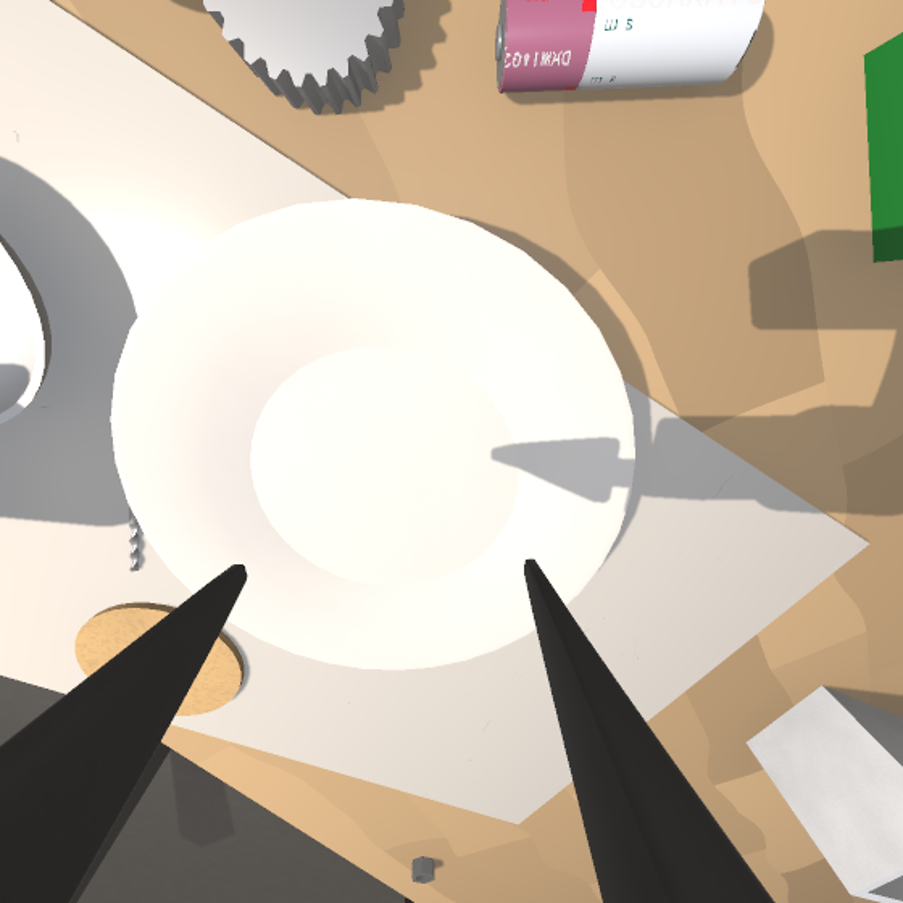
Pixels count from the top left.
Give the fingertip-relative position of the bin @ (844, 786), gripper frame. Measure in centimeters. Answer in a sentence.

Getting the fingertips onto the bin @ (844, 786) requires moving 25 centimeters to the right, 21 centimeters down and 4 centimeters forward.

whats the distance gripper tips -> the plate @ (373, 431)
Measure in centimeters. Tell me briefly.

Straight-line range from the fingertips to the plate @ (373, 431): 8 centimeters.

In the end effector's frame, what displacement reaches the battery @ (621, 42) in centimeters? Answer in a sentence.

The gripper-frame move from the fingertips to the battery @ (621, 42) is 7 centimeters to the right, 13 centimeters up and 7 centimeters forward.

Forward gap along the gripper's axis between gripper tips and the drill bit @ (134, 540) in centimeters? Answer in a sentence.

To be level with the drill bit @ (134, 540), the gripper must still advance 8 centimeters.

how much left or right till im lined up with point (879, 728)
Measure in centimeters. Answer in a sentence.

Relative to the jaws, the side-to-side position of point (879, 728) is 29 centimeters to the right.

If the gripper moves 4.4 centimeters in the direction it points, is it still short of point (879, 728), or not?

yes

